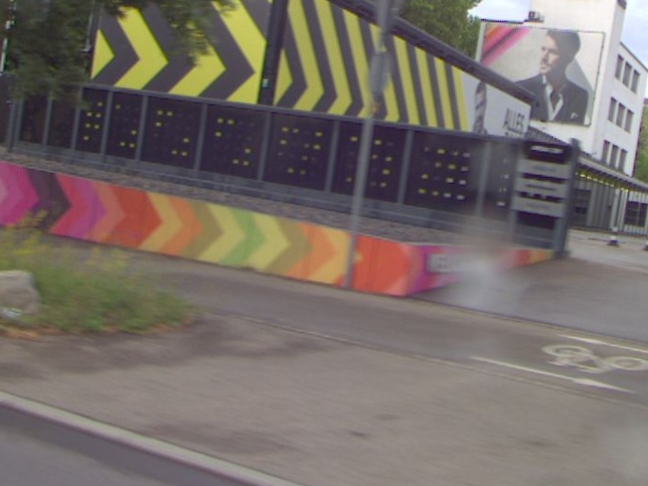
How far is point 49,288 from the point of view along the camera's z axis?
9.15 m

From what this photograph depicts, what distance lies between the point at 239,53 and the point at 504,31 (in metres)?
54.1

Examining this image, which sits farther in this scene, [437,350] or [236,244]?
[236,244]

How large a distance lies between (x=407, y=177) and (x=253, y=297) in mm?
8928

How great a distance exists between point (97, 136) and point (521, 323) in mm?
14242

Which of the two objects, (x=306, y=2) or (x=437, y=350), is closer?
(x=437, y=350)

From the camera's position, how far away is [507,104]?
43.8 meters

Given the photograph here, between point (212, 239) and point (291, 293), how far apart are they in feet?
8.55

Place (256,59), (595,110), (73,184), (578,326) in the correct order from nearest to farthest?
(578,326) → (73,184) → (256,59) → (595,110)

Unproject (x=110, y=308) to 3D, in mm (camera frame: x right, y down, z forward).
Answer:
(-1979, 581, 9124)

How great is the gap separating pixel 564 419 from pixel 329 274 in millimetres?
6419

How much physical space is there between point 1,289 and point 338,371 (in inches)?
123

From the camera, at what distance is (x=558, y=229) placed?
60.1ft

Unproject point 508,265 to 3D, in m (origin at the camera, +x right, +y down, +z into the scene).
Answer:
(3.00, 0.35, 15.95)

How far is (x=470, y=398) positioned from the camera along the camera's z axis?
7.50 meters

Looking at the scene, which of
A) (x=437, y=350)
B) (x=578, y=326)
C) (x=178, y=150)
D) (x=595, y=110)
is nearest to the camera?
(x=437, y=350)

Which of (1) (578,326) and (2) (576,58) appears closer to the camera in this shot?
(1) (578,326)

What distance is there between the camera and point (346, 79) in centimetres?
2935

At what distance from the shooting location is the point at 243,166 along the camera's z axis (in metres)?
21.5

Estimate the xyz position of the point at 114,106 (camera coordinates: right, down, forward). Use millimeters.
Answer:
(-4937, -3091, 22992)

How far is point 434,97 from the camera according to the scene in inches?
1411

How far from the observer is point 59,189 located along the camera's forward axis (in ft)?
52.1

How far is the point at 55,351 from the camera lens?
7.90 metres
